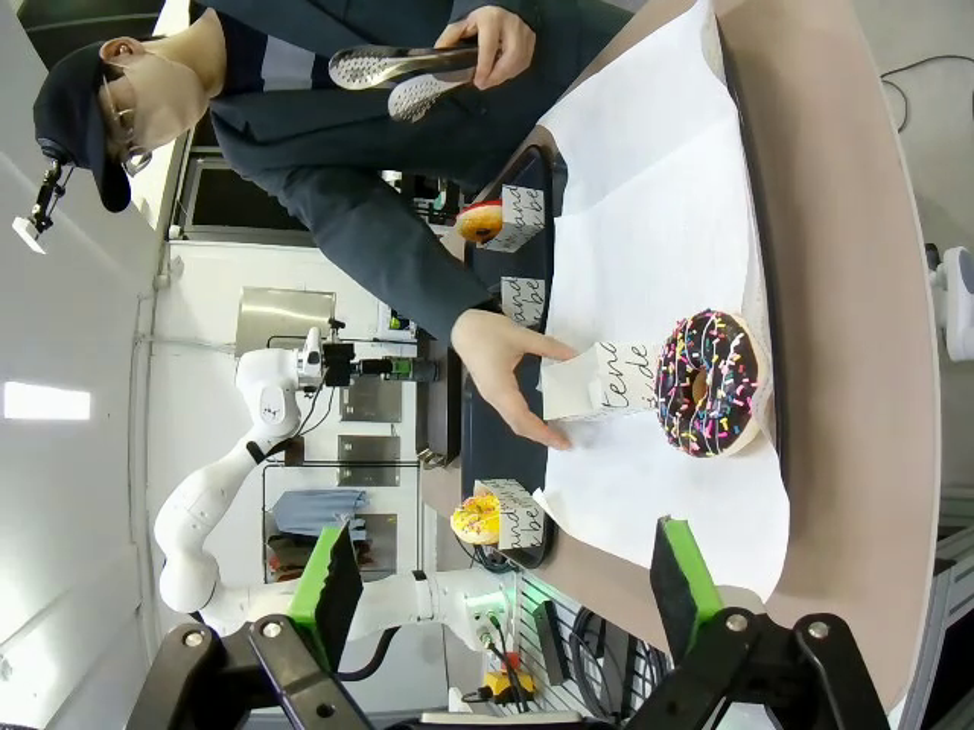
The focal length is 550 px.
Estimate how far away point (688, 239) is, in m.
0.353
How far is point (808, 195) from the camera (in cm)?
27.4
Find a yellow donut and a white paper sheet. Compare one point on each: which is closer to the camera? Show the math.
Yellow donut: pixel (475, 520), depth ≈ 62.8 cm
White paper sheet: pixel (655, 231), depth ≈ 39.0 cm
Comparison: 39.0 < 62.8
Closer: white paper sheet
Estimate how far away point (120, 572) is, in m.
3.081
